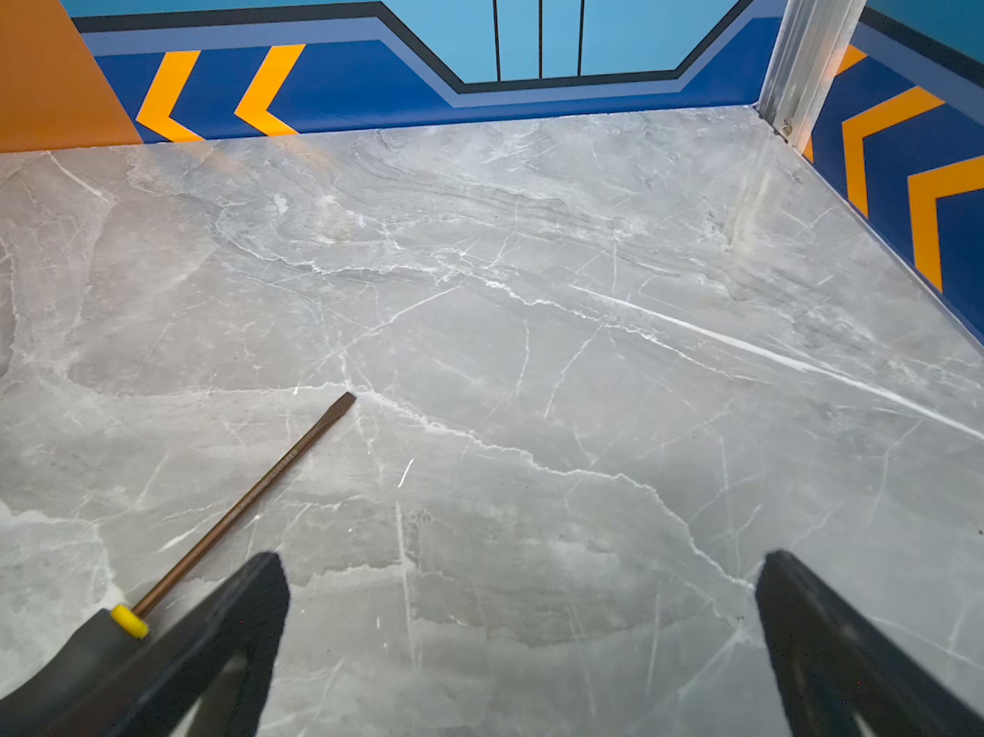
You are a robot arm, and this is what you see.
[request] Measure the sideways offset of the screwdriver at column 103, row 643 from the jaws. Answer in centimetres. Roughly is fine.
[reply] 13 cm left
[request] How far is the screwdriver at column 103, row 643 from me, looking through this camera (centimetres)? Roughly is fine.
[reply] Roughly 14 cm
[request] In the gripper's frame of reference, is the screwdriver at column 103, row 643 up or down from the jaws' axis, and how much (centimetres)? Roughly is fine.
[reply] 6 cm down
